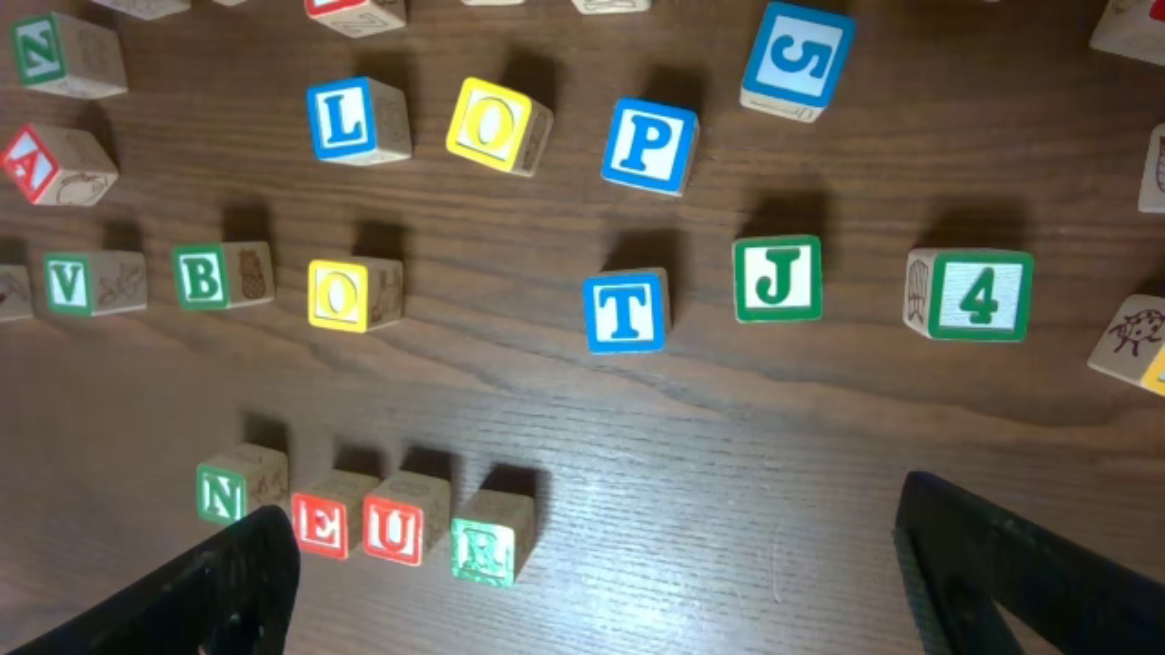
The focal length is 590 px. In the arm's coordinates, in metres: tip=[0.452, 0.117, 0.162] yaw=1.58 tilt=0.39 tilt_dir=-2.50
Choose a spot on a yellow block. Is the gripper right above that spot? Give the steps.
Yellow block: pixel (337, 279)
Going straight down, the gripper lands at: (672, 362)
Error right in the picture ≈ -0.143 m
Error up in the picture ≈ 0.035 m
Picture right, in the arm's axes = (cos(yaw), sin(yaw)) = (cos(1.58), sin(1.58)) = (-0.009, 1.000)
Picture up, in the arm's axes = (-sin(yaw), cos(yaw)) = (-1.000, -0.009)
Move = error right × picture right + error up × picture up = -0.143 × (-0.009, 1.000) + 0.035 × (-1.000, -0.009) = (-0.034, -0.143) m
New position = tip + move = (0.452, 0.117) + (-0.034, -0.143) = (0.418, -0.026) m
Distance to move = √((-0.034)² + (-0.143)²) = 0.147 m
Lined up (within 0.02 m)? 0.147 ≥ 0.02, so no
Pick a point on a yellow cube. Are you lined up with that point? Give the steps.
Yellow cube: pixel (499, 128)
Going straight down, the gripper lands at: (672, 362)
Error right in the picture ≈ -0.065 m
Error up in the picture ≈ 0.095 m
Picture right, in the arm's axes = (cos(yaw), sin(yaw)) = (cos(1.58), sin(1.58)) = (-0.009, 1.000)
Picture up, in the arm's axes = (-sin(yaw), cos(yaw)) = (-1.000, -0.009)
Move = error right × picture right + error up × picture up = -0.065 × (-0.009, 1.000) + 0.095 × (-1.000, -0.009) = (-0.094, -0.066) m
New position = tip + move = (0.452, 0.117) + (-0.094, -0.066) = (0.358, 0.051) m
Distance to move = √((-0.094)² + (-0.066)²) = 0.115 m
Lined up (within 0.02 m)? 0.115 ≥ 0.02, so no
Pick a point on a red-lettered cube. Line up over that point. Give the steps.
Red-lettered cube: pixel (324, 506)
Going straight down, the gripper lands at: (672, 362)
Error right in the picture ≈ -0.160 m
Error up in the picture ≈ -0.073 m
Picture right, in the arm's axes = (cos(yaw), sin(yaw)) = (cos(1.58), sin(1.58)) = (-0.009, 1.000)
Picture up, in the arm's axes = (-sin(yaw), cos(yaw)) = (-1.000, -0.009)
Move = error right × picture right + error up × picture up = -0.160 × (-0.009, 1.000) + (-0.073) × (-1.000, -0.009) = (0.074, -0.159) m
New position = tip + move = (0.452, 0.117) + (0.074, -0.159) = (0.526, -0.042) m
Distance to move = √(0.074² + (-0.159)²) = 0.175 m
Lined up before moving (within 0.02 m)? 0.175 ≥ 0.02, so no
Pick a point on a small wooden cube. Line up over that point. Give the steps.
Small wooden cube: pixel (241, 479)
Going straight down, the gripper lands at: (672, 362)
Error right in the picture ≈ -0.208 m
Error up in the picture ≈ -0.064 m
Picture right, in the arm's axes = (cos(yaw), sin(yaw)) = (cos(1.58), sin(1.58)) = (-0.009, 1.000)
Picture up, in the arm's axes = (-sin(yaw), cos(yaw)) = (-1.000, -0.009)
Move = error right × picture right + error up × picture up = -0.208 × (-0.009, 1.000) + (-0.064) × (-1.000, -0.009) = (0.066, -0.207) m
New position = tip + move = (0.452, 0.117) + (0.066, -0.207) = (0.518, -0.090) m
Distance to move = √(0.066² + (-0.207)²) = 0.217 m
Lined up before moving (within 0.02 m)? 0.217 ≥ 0.02, so no
